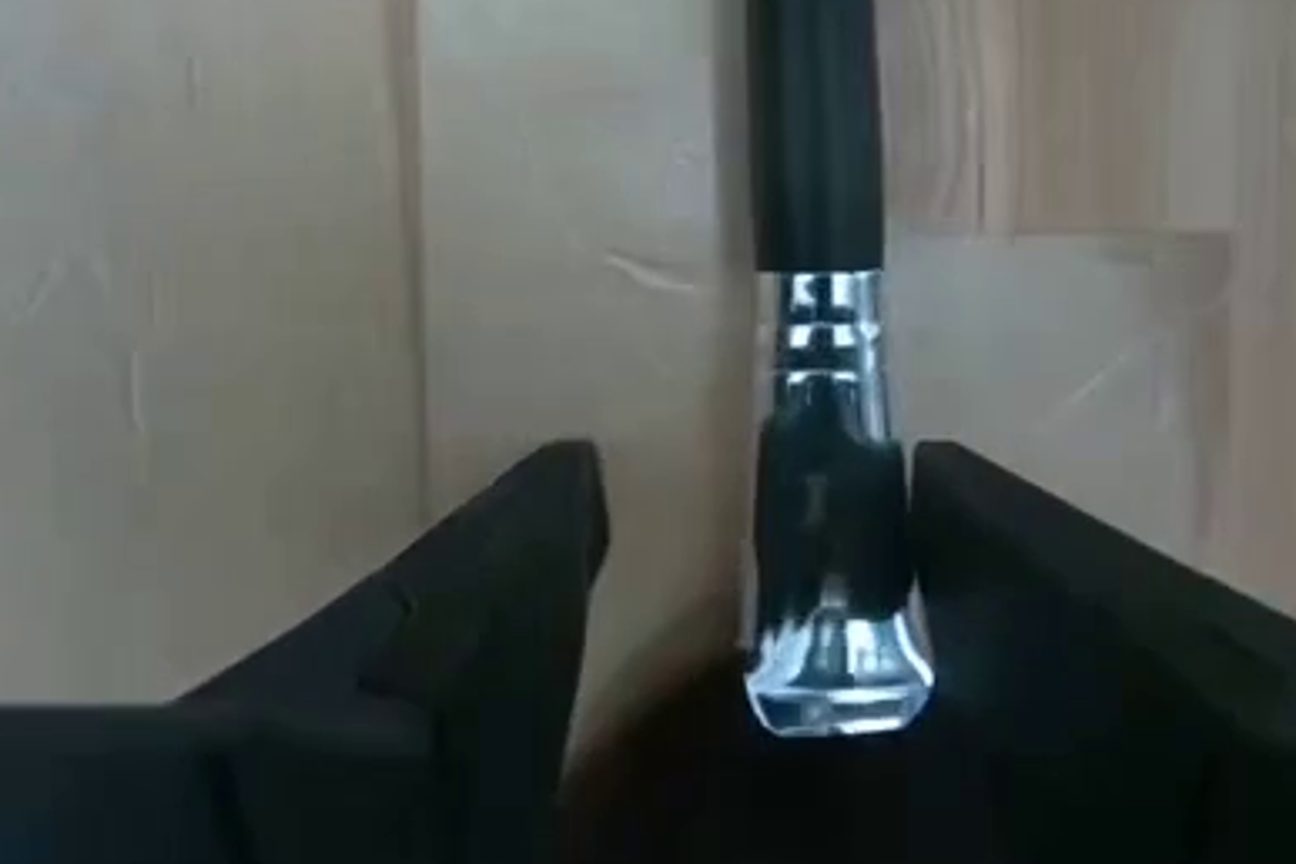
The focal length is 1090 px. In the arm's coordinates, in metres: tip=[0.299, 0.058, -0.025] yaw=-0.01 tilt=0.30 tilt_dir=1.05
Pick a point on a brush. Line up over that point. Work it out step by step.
Brush: at (815, 82)
Spot straight below the gripper: (748, 475)
Offset right in the picture ~ 0.003 m
Offset up in the picture ~ 0.038 m
Picture right, in the arm's axes = (cos(yaw), sin(yaw)) = (cos(-0.01), sin(-0.01)) = (1.000, -0.010)
Picture up, in the arm's axes = (-sin(yaw), cos(yaw)) = (0.010, 1.000)
Move = offset right * picture right + offset up * picture up = 0.003 * (1.000, -0.010) + 0.038 * (0.010, 1.000) = (0.003, 0.038) m
New position = tip + move = (0.299, 0.058) + (0.003, 0.038) = (0.302, 0.096) m
Length of the move = sqrt(0.003**2 + 0.038**2) = 0.038 m
Already lined up (within 0.02 m)? 0.038 >= 0.02, so no
